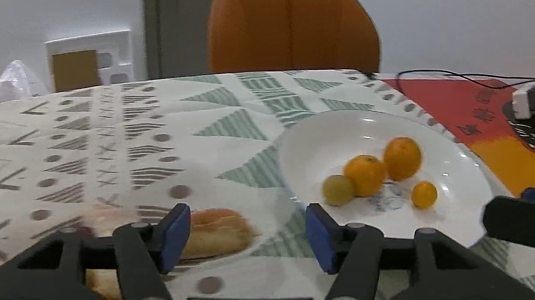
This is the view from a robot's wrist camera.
How wide must the gripper open to fit around the greenish-brown fruit at pixel <337, 190>?
Answer: Roughly 26 mm.
Need to know the nearer one: the orange chair or the white plate.
Answer: The white plate.
Give me the range from the camera to the bread roll.
Answer: Roughly 229 mm.
How far is the greenish-brown fruit at pixel <337, 190> located from the white plate at pixel <462, 213>?
Answer: Roughly 122 mm.
